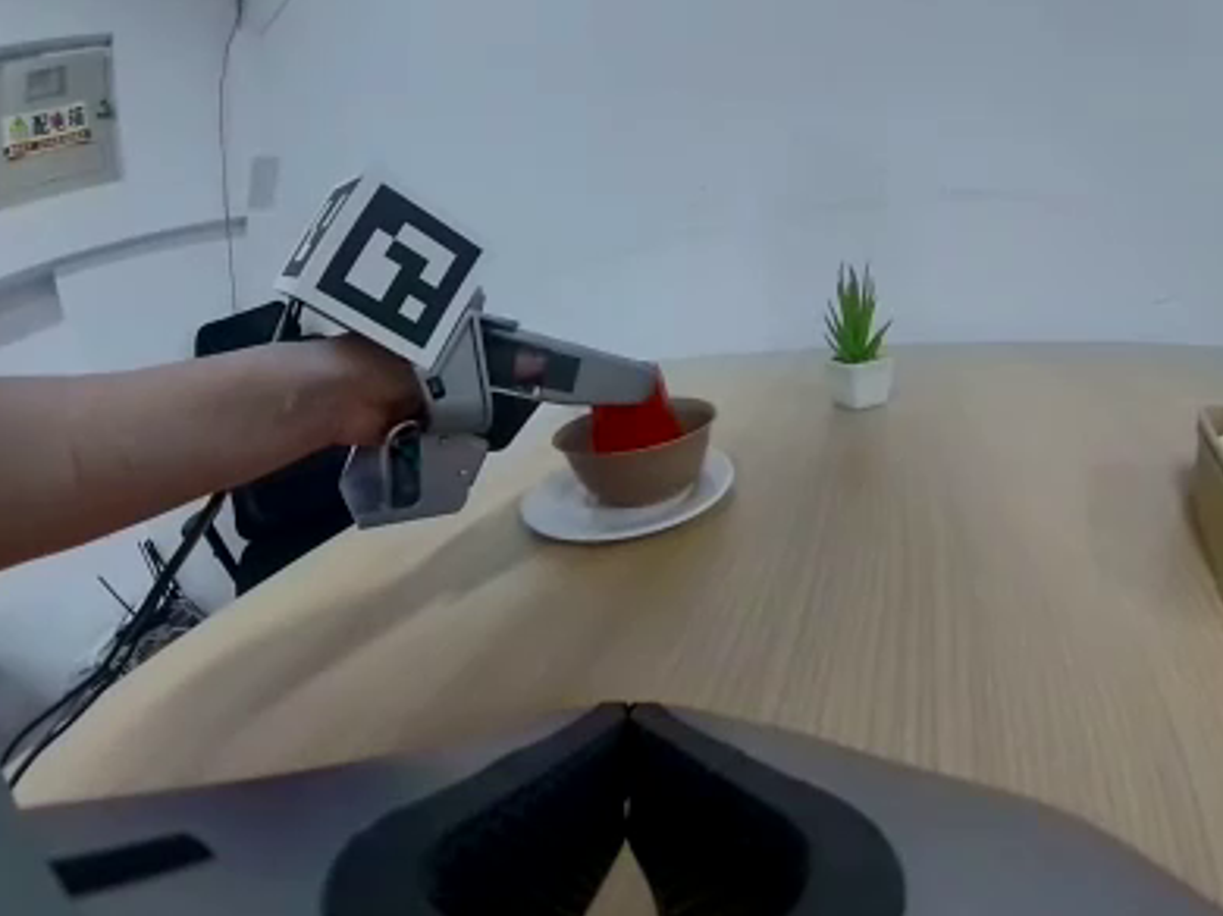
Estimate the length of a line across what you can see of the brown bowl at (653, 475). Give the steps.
Actual span ≈ 8.7 cm
Edge pixels: (574, 469), (706, 441)
Span in the image = √((706 − 574)² + (469 − 441)²) = 135 px
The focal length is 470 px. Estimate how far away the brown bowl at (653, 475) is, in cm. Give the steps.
Distance = focal length × actual span / span in the image = 470 × 8.7 / 135 = 30.3 cm
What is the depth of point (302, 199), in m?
1.208
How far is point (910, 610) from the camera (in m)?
0.187
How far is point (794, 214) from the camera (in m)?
0.689
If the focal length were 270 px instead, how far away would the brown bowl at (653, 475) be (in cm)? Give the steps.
Distance = focal length × actual span / span in the image = 270 × 8.7 / 135 = 17.4 cm
